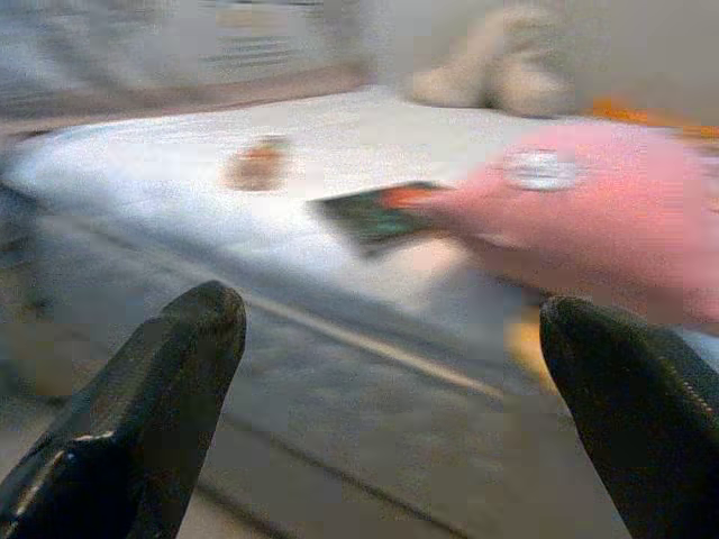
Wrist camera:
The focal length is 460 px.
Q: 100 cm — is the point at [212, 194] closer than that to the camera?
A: yes
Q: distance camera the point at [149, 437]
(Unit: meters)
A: 0.060 m
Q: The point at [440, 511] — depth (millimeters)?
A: 519 mm
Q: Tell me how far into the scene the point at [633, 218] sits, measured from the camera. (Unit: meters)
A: 0.344 m
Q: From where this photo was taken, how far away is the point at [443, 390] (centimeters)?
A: 46.2 cm
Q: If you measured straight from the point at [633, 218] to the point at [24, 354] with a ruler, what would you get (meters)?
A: 1.124 m
